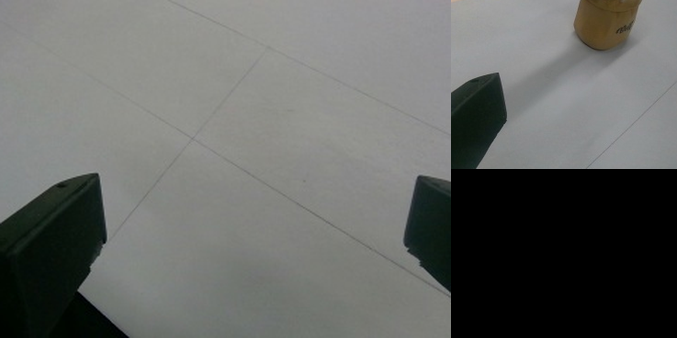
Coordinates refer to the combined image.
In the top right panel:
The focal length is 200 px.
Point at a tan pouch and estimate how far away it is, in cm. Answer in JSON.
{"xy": [607, 16], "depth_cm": 23.4}
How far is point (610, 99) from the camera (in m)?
0.235
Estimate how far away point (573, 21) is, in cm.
30.5
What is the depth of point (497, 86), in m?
0.078
